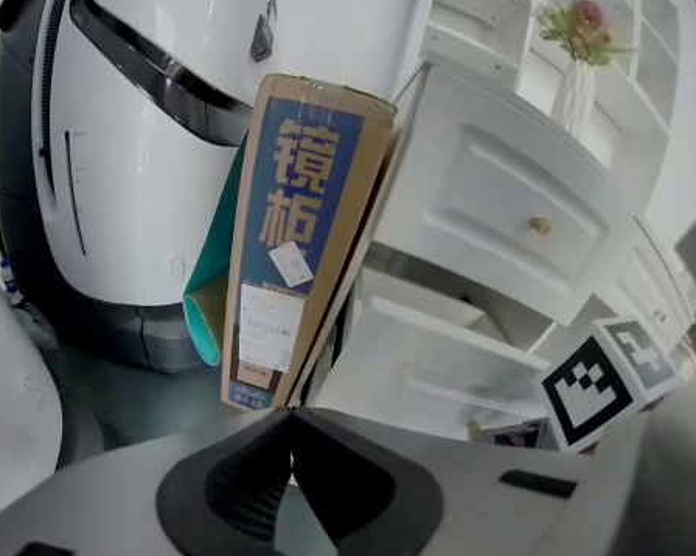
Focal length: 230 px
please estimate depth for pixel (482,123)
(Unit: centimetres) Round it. 23
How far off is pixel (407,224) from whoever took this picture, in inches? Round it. 12
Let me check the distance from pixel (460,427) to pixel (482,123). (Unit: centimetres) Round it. 35
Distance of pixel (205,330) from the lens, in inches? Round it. 15
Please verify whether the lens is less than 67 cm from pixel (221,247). yes
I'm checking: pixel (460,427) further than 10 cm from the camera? yes
